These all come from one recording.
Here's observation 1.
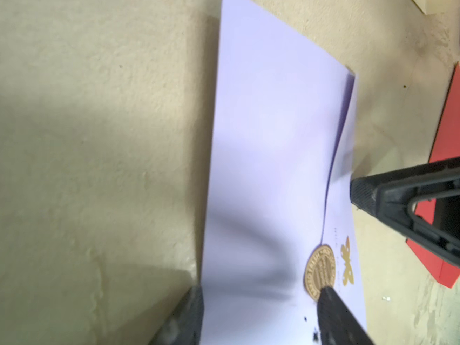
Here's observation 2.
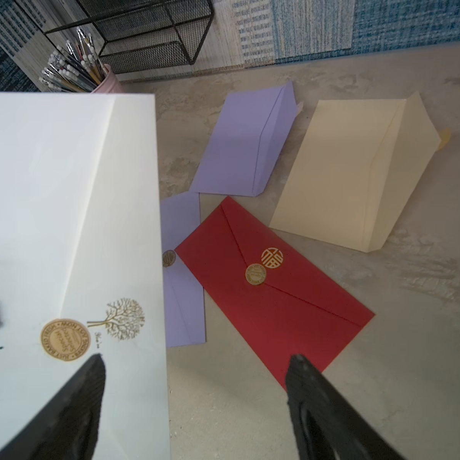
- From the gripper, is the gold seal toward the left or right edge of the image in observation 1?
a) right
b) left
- a
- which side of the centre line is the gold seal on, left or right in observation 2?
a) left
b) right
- a
